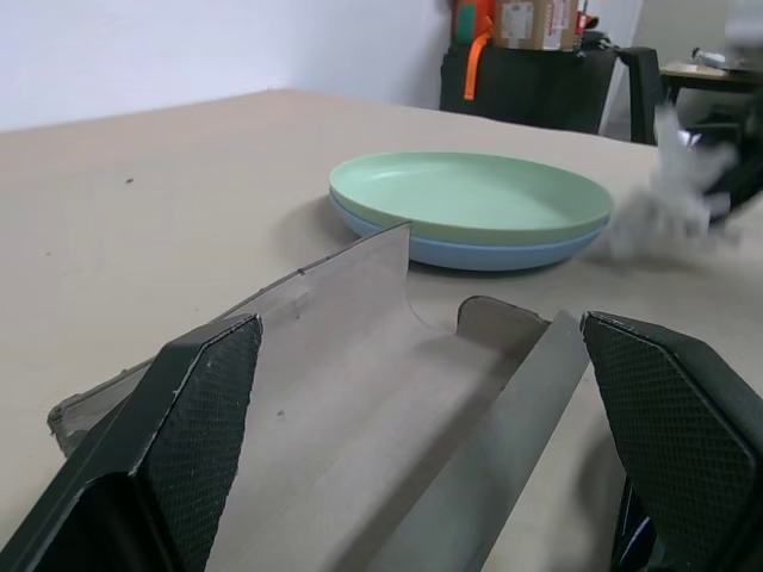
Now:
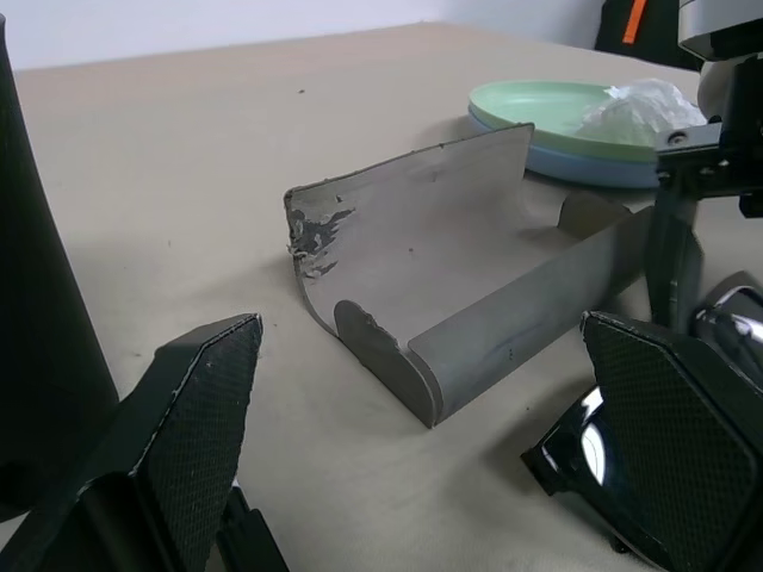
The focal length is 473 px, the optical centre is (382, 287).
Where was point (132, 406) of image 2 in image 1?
on the gripper
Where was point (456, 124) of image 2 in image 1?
[317, 208]
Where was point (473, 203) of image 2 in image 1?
[353, 326]
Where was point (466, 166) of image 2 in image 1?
[338, 288]
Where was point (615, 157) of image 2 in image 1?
[500, 242]
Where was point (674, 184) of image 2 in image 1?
moved
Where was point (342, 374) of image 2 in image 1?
out of view
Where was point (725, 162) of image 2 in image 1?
moved
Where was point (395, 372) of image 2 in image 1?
out of view
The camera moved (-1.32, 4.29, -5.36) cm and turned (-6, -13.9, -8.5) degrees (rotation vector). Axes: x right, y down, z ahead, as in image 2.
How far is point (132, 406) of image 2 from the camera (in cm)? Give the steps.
Same point in image 1: it moves with the camera, so can't triangulate
Depth by eye: about 6.3 cm
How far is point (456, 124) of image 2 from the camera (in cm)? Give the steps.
Same point in image 1: (317, 208)
Lens distortion: small
Corrected for the turn = (317, 208) rotated by (6, 13.9, 8.5) degrees = (448, 156)
Parallax in y = 156 - 124 = 32 px
Pixels from centre = 156 - 287 = -131 px
Depth = (focal length * move down - pixels from centre * move ahead) / parallax = (473 * 4.29 - (-131) * (-5.36)) / 32 = (2029.17 - 702.16) / 32 = 1327.01 / 32 = 41.5 cm
